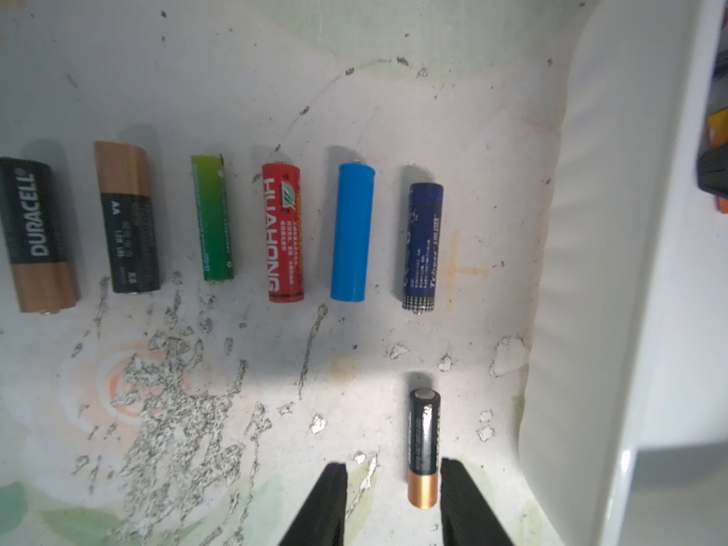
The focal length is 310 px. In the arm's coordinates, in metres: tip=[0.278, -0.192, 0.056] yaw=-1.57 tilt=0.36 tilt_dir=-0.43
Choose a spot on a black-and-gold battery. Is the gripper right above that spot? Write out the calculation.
Black-and-gold battery: pixel (422, 396)
Spot straight below the gripper: (379, 393)
Offset right in the picture ≈ 0.018 m
Offset up in the picture ≈ 0.001 m
Picture right, in the arm's axes = (cos(yaw), sin(yaw)) = (cos(-1.57), sin(-1.57)) = (0.001, -1.000)
Picture up, in the arm's axes = (-sin(yaw), cos(yaw)) = (1.000, 0.001)
Move = offset right × picture right + offset up × picture up = 0.018 × (0.001, -1.000) + 0.001 × (1.000, 0.001) = (0.001, -0.018) m
Goal = tip + move = (0.278, -0.192) + (0.001, -0.018) = (0.279, -0.210) m
Distance to move = √(0.001² + (-0.018)²) = 0.018 m
Lined up (within 0.02 m)? 0.018 < 0.02, so yes
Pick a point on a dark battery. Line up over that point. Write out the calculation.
Dark battery: pixel (425, 192)
Spot straight below the gripper: (379, 393)
Offset right in the picture ≈ 0.017 m
Offset up in the picture ≈ 0.081 m
Picture right, in the arm's axes = (cos(yaw), sin(yaw)) = (cos(-1.57), sin(-1.57)) = (0.001, -1.000)
Picture up, in the arm's axes = (-sin(yaw), cos(yaw)) = (1.000, 0.001)
Move = offset right × picture right + offset up × picture up = 0.017 × (0.001, -1.000) + 0.081 × (1.000, 0.001) = (0.081, -0.017) m
Goal = tip + move = (0.278, -0.192) + (0.081, -0.017) = (0.359, -0.209) m
Distance to move = √(0.081² + (-0.017)²) = 0.083 m
Already lined up (within 0.02 m)? 0.083 ≥ 0.02, so no
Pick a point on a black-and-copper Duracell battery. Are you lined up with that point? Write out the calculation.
Black-and-copper Duracell battery: pixel (122, 160)
Spot straight below the gripper: (379, 393)
Offset right in the picture ≈ -0.087 m
Offset up in the picture ≈ 0.089 m
Picture right, in the arm's axes = (cos(yaw), sin(yaw)) = (cos(-1.57), sin(-1.57)) = (0.001, -1.000)
Picture up, in the arm's axes = (-sin(yaw), cos(yaw)) = (1.000, 0.001)
Move = offset right × picture right + offset up × picture up = -0.087 × (0.001, -1.000) + 0.089 × (1.000, 0.001) = (0.089, 0.087) m
Goal = tip + move = (0.278, -0.192) + (0.089, 0.087) = (0.367, -0.105) m
Distance to move = √(0.089² + 0.087²) = 0.124 m
Lined up (within 0.02 m)? 0.124 ≥ 0.02, so no
